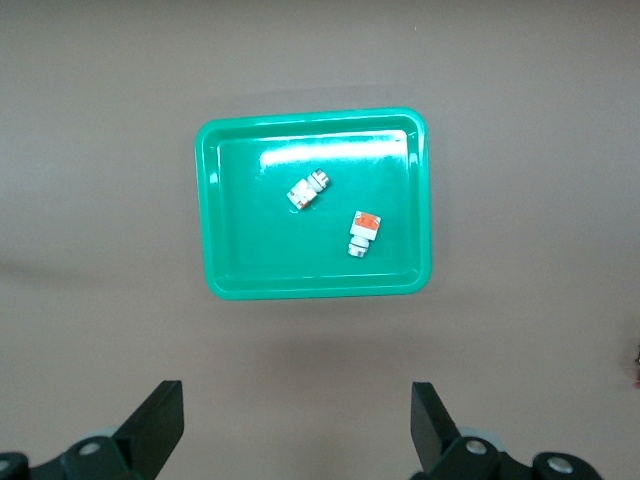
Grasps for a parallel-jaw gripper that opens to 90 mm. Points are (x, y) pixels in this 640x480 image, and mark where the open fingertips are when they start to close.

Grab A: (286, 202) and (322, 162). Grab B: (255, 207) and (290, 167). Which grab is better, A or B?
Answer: A

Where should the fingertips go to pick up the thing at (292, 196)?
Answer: [[299, 176], [322, 202]]

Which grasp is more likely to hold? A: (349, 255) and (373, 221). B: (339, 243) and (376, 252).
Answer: B

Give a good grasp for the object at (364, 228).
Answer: [[343, 228], [379, 239]]

